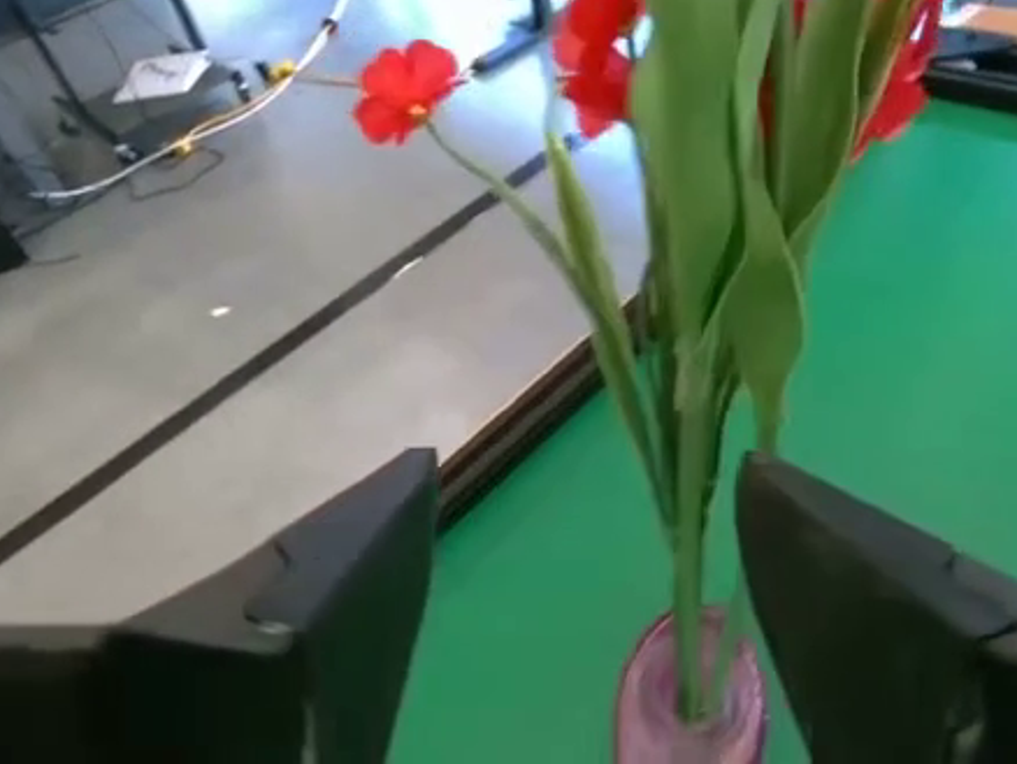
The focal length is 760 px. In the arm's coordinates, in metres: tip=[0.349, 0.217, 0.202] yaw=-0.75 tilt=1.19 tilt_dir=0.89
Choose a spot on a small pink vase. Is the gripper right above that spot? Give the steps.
Small pink vase: pixel (690, 683)
Spot straight below the gripper: below the picture
Gap right in the picture ≈ 0.016 m
Gap up in the picture ≈ 0.025 m
Picture right, in the arm's axes = (cos(yaw), sin(yaw)) = (cos(-0.75), sin(-0.75)) = (0.732, -0.682)
Picture up, in the arm's axes = (-sin(yaw), cos(yaw)) = (0.682, 0.732)
Move = gap right · picture right + gap up · picture up = 0.016 · (0.732, -0.682) + 0.025 · (0.682, 0.732) = (0.029, 0.007) m
Target = tip + move = (0.349, 0.217) + (0.029, 0.007) = (0.378, 0.224) m
Length of the move = √(0.029² + 0.007²) = 0.030 m
Lined up (within 0.02 m)? 0.030 ≥ 0.02, so no
